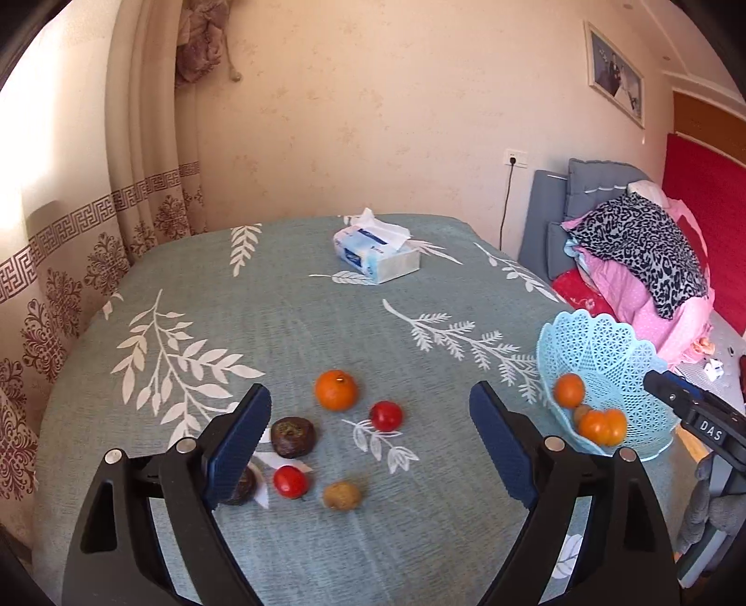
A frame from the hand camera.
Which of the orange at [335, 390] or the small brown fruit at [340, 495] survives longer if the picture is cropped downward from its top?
the small brown fruit

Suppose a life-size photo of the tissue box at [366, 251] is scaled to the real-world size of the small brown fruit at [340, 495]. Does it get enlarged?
no

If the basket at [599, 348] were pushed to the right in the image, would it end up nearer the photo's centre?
no

